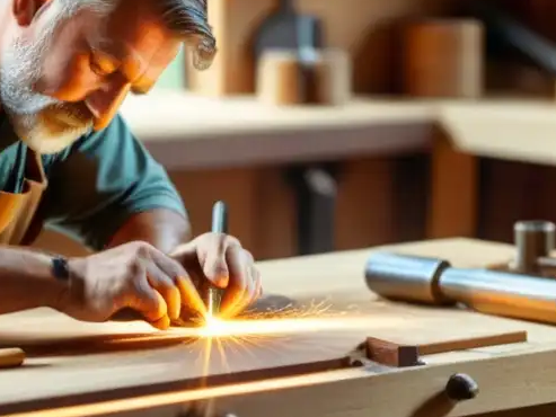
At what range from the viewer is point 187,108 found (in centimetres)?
465

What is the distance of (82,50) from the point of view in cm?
258

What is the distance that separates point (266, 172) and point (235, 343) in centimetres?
227

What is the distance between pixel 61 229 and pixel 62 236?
0.98 meters

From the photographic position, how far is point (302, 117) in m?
4.54

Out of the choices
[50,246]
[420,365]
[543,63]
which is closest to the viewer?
[420,365]

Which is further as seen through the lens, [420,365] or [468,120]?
[468,120]

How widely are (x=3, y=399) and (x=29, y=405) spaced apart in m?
0.03

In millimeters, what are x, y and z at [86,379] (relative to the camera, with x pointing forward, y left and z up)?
(2274, 230, -206)

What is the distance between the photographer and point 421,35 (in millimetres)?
5020

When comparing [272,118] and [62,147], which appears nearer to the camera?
[62,147]

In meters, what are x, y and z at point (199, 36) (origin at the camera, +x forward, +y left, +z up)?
(2.58, 0.11, 0.23)

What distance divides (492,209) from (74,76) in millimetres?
2652

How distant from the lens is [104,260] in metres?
2.46

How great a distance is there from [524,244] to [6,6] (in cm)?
89

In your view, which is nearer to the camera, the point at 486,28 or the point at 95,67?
the point at 95,67

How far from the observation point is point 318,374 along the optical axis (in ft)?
7.85

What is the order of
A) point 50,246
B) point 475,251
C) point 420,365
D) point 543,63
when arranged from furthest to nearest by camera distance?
point 543,63
point 50,246
point 475,251
point 420,365

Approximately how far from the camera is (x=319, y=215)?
472cm

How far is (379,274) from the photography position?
2.87 meters

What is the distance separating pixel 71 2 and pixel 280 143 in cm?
188

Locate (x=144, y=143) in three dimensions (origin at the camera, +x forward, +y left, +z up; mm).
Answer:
(4161, 292, 143)

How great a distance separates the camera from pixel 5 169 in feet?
9.49
